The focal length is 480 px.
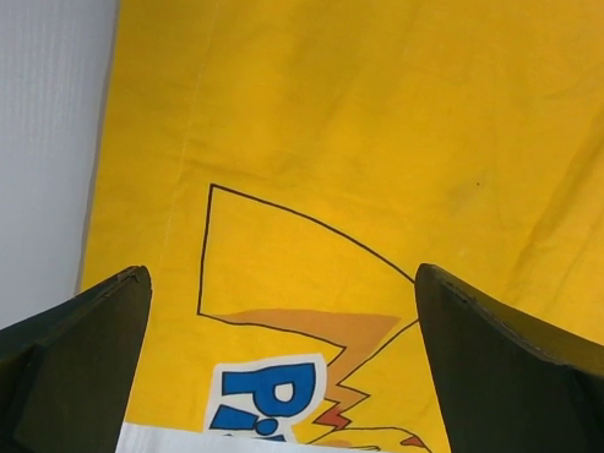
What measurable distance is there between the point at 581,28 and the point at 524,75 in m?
0.04

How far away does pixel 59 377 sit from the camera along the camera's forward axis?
3.49 inches

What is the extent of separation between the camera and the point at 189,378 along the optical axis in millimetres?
323

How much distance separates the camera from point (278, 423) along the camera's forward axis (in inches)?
14.02

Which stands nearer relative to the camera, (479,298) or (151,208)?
(479,298)

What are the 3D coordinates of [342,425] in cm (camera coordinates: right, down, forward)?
(3.0, 15.1, 36.7)

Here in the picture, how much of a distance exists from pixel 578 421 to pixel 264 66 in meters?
0.21

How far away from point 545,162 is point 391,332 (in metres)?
0.14

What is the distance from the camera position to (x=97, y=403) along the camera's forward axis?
107mm

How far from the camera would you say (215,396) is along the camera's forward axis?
334mm

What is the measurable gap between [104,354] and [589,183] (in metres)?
0.29

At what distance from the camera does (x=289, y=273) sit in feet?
0.97

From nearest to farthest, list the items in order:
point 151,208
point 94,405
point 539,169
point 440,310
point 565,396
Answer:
point 565,396 → point 94,405 → point 440,310 → point 151,208 → point 539,169

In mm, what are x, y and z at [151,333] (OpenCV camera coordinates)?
(-96, 68, 301)

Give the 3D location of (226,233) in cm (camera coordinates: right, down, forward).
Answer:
(-4.4, 0.4, 27.5)

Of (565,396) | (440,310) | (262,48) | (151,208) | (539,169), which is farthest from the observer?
(539,169)

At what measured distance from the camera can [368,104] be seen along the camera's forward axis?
9.96 inches

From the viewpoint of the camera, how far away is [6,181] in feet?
0.80

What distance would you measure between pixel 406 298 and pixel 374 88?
0.14m

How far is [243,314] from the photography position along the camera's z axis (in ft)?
1.00

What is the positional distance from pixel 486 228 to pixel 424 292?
178mm

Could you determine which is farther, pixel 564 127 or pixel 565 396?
pixel 564 127

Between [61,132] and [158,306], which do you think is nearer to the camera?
[61,132]
